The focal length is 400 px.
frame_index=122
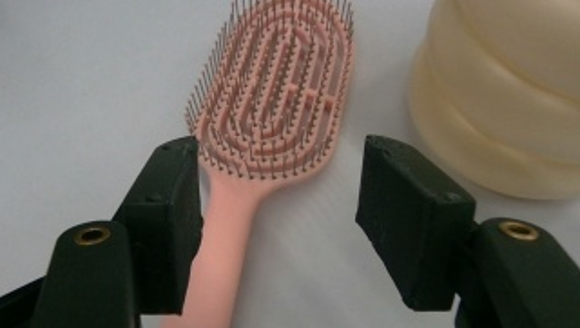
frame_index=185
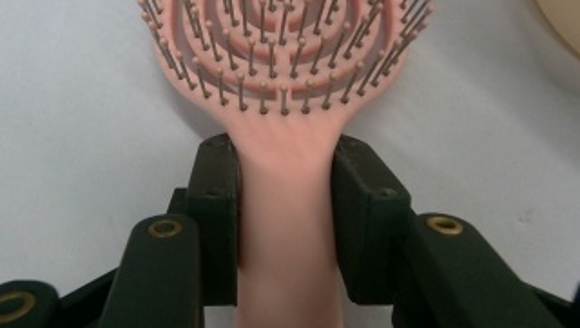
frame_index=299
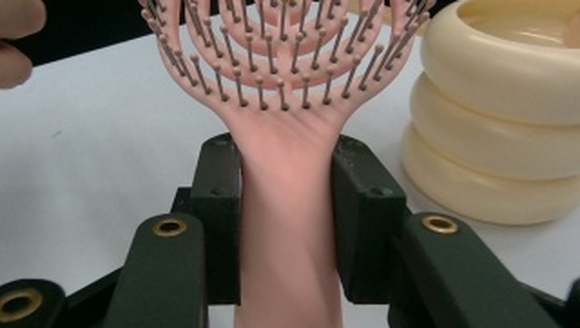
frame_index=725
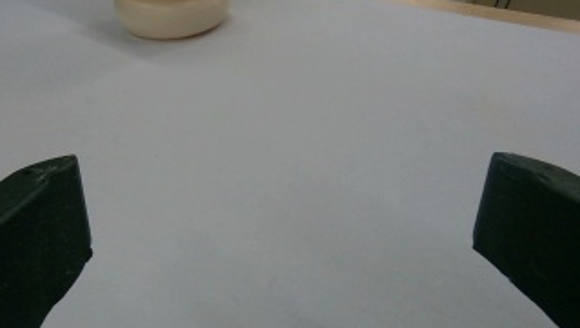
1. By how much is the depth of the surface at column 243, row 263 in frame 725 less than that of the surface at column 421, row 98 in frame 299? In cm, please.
6.7 cm.
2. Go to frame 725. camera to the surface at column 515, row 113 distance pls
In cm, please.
24.6 cm.
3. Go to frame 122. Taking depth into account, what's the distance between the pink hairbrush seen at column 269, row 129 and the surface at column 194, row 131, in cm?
3.9 cm.
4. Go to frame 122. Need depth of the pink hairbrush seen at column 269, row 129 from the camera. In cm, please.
19.1 cm.
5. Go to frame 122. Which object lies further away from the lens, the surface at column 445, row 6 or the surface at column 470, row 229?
The surface at column 445, row 6.
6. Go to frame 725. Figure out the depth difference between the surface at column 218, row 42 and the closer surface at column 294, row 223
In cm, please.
15.5 cm.
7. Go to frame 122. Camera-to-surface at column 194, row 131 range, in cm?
19.9 cm.
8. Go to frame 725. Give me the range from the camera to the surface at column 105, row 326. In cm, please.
13.4 cm.
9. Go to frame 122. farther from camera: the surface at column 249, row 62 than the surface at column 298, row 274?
Yes.
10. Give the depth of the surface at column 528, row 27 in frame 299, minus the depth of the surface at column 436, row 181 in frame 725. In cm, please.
4.2 cm.
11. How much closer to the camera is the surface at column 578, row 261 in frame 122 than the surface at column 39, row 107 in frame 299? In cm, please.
16.3 cm.
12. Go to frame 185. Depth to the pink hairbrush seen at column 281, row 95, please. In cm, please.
9.4 cm.
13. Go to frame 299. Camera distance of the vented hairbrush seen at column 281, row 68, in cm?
9.6 cm.
